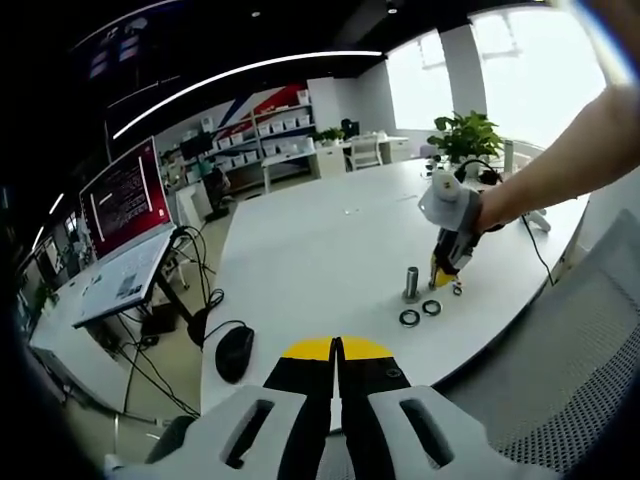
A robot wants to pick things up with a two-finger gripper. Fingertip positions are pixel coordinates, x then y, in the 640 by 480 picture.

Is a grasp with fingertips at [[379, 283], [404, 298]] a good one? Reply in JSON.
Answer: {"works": false, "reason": "misses"}

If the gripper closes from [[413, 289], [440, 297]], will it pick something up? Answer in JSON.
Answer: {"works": false, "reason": "finger_hits_object"}

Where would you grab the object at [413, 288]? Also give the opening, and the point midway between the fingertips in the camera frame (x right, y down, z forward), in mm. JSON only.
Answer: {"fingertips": [[399, 279], [424, 287]], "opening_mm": 49, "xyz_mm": [136, 70, 346]}

